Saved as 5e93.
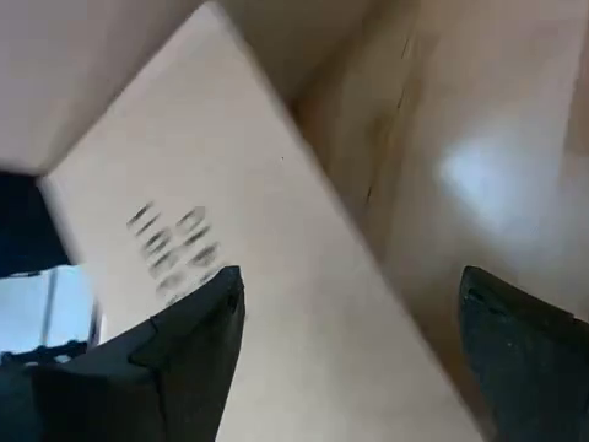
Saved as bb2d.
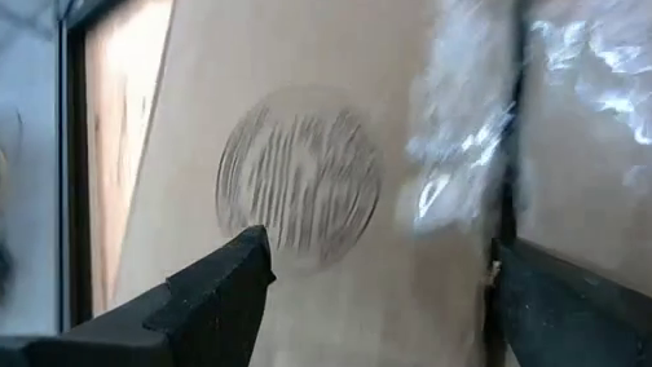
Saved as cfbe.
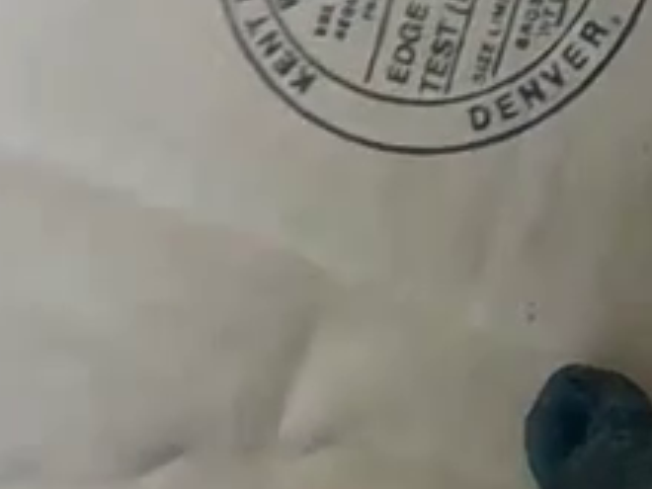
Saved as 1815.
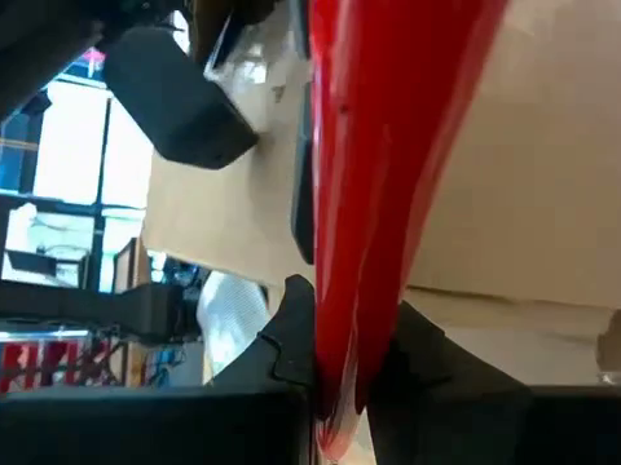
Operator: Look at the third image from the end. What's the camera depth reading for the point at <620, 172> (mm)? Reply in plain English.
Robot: I'd say 89 mm.
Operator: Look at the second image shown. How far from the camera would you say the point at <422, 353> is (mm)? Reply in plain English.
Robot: I'd say 103 mm.
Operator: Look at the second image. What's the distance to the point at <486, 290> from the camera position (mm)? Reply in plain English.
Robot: The camera is 100 mm from the point at <486, 290>.
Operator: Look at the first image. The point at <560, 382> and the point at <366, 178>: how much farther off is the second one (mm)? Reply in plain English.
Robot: 195 mm, approximately.
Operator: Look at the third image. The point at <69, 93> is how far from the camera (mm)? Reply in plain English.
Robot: It's 168 mm away.
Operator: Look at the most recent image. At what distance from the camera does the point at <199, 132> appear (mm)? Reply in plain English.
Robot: About 148 mm.
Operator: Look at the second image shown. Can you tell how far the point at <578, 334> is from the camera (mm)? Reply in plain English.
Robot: Looks like 70 mm.
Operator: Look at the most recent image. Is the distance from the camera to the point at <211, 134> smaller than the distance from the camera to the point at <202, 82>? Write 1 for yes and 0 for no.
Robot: 0
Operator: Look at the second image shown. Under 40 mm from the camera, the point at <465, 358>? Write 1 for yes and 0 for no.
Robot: 0
